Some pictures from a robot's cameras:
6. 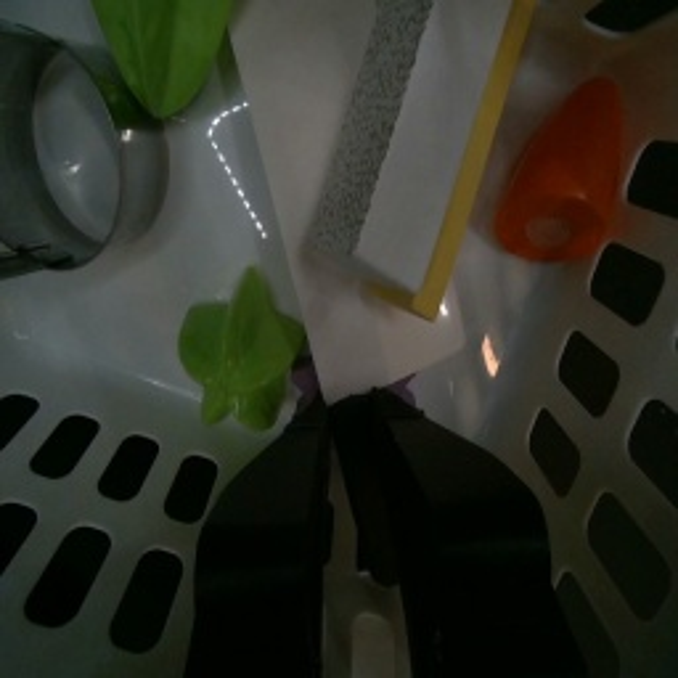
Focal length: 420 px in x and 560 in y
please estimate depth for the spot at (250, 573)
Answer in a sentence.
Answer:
The camera is 69 millimetres from the spot at (250, 573).
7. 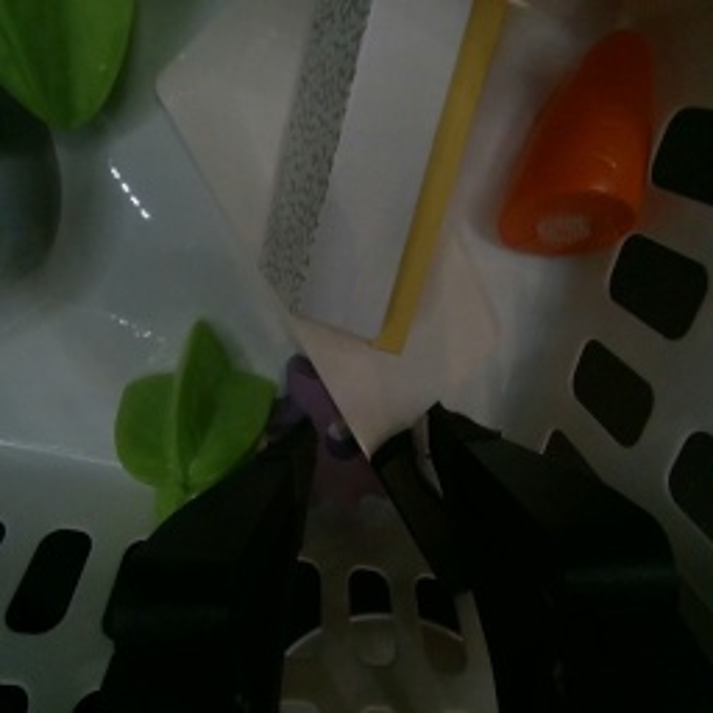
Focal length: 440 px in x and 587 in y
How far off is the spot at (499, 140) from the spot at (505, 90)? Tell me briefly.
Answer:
10 millimetres or so.
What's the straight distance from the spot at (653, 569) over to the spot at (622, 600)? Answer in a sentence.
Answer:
The distance is about 6 millimetres.
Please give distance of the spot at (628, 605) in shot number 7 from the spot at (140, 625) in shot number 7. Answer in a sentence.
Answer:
They're about 79 millimetres apart.
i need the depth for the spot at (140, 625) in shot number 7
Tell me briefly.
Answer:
Somewhere near 69 millimetres.
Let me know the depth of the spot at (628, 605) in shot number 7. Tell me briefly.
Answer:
Looks like 71 millimetres.
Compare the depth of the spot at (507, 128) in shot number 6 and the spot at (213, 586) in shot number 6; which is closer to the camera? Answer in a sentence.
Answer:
That would be the spot at (213, 586) in shot number 6.
